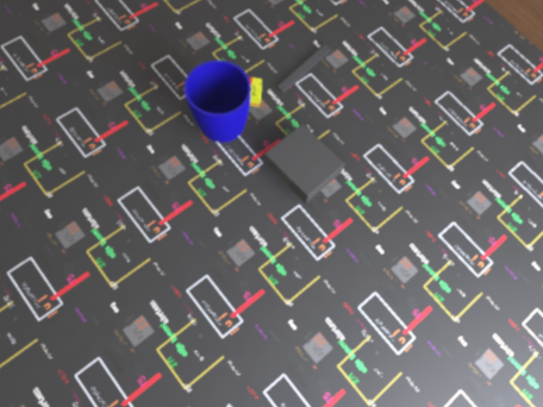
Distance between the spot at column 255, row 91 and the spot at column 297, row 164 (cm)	12.5 centimeters
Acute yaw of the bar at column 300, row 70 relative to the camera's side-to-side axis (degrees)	47°
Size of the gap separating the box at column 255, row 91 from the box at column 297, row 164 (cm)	7.3 centimeters
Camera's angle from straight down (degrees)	21°
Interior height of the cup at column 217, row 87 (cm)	8.3 centimeters
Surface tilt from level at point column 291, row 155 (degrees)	0°
